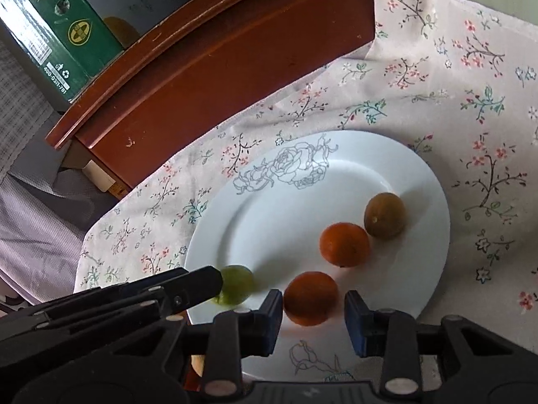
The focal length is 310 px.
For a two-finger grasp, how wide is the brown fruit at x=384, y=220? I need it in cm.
2.6 cm.

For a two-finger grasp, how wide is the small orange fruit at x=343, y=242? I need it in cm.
3.1 cm.

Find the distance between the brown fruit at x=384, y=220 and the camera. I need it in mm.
183 mm.

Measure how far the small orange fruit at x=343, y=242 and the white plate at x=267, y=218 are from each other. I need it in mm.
91 mm.

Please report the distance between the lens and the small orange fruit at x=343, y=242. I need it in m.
0.182 m.

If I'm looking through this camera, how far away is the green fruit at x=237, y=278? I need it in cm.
19.9 cm.

